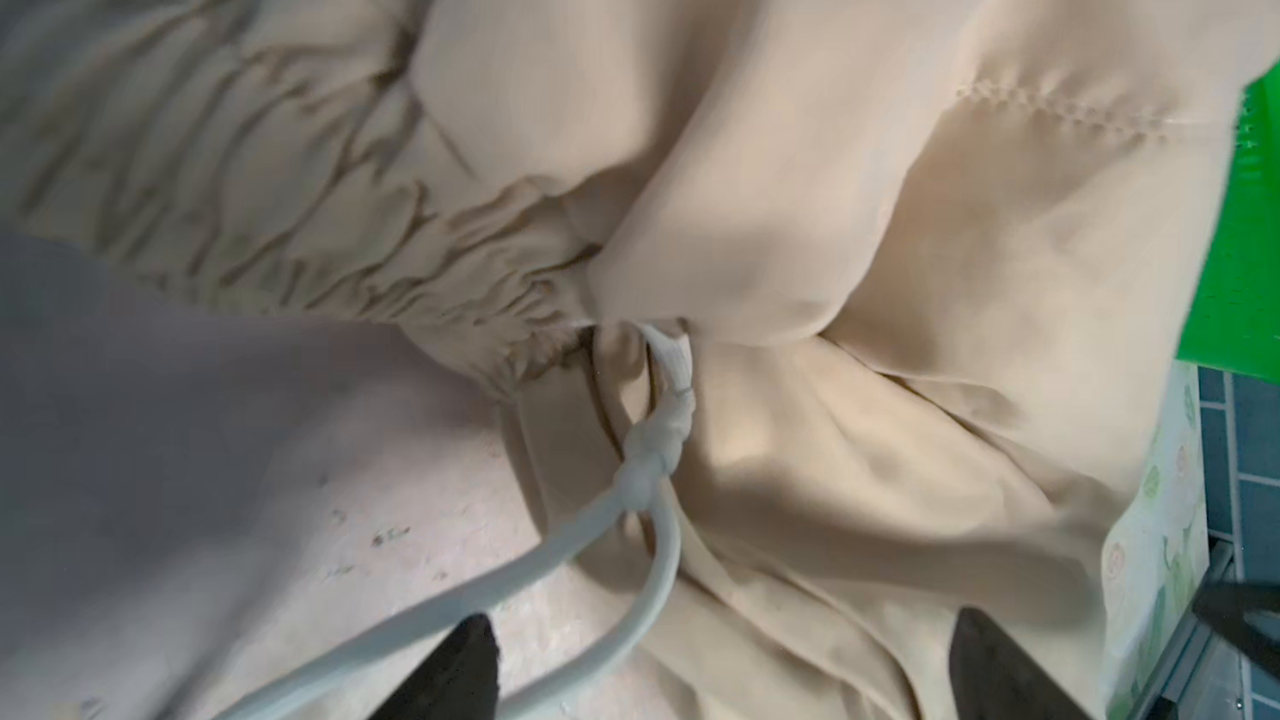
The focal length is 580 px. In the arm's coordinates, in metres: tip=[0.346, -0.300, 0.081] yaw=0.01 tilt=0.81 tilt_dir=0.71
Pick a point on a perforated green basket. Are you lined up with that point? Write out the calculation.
Perforated green basket: pixel (1276, 303)
Spot straight below the gripper: (551, 517)
Error right in the image ~ 0.328 m
Error up in the image ~ 0.050 m
Image right, in the arm's axes = (cos(yaw), sin(yaw)) = (cos(0.01), sin(0.01)) = (1.000, 0.010)
Image up, in the arm's axes = (-sin(yaw), cos(yaw)) = (-0.010, 1.000)
Move = error right * image right + error up * image up = 0.328 * (1.000, 0.010) + 0.050 * (-0.010, 1.000) = (0.328, 0.053) m
Goal = tip + move = (0.346, -0.300) + (0.328, 0.053) = (0.674, -0.247) m
Distance to move = sqrt(0.328**2 + 0.053**2) = 0.332 m
Lined up (within 0.02 m)? 0.332 >= 0.02, so no
